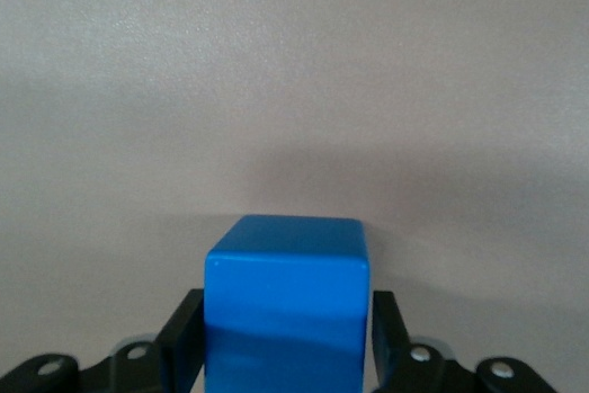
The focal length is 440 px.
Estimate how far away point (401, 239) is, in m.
0.174
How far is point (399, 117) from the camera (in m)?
0.170
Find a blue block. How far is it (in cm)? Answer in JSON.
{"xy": [287, 277], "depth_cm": 13.1}
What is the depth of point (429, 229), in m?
0.174
